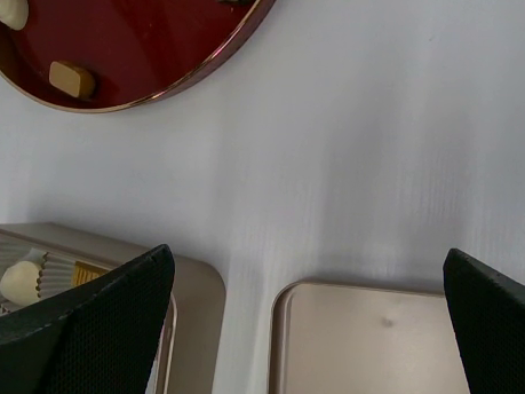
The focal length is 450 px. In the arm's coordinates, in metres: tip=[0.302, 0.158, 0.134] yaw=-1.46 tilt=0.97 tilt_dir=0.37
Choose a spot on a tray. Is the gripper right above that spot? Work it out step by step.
Tray: at (142, 22)
Going straight down, the gripper lands at: (382, 246)
Gap right in the picture ≈ -0.168 m
Gap up in the picture ≈ 0.155 m
Picture right, in the arm's axes = (cos(yaw), sin(yaw)) = (cos(-1.46), sin(-1.46)) = (0.111, -0.994)
Picture up, in the arm's axes = (-sin(yaw), cos(yaw)) = (0.994, 0.111)
Move = gap right × picture right + gap up × picture up = -0.168 × (0.111, -0.994) + 0.155 × (0.994, 0.111) = (0.135, 0.184) m
New position = tip + move = (0.302, 0.158) + (0.135, 0.184) = (0.437, 0.342) m
Distance to move = √(0.135² + 0.184²) = 0.228 m
Lined up (within 0.02 m)? 0.228 ≥ 0.02, so no
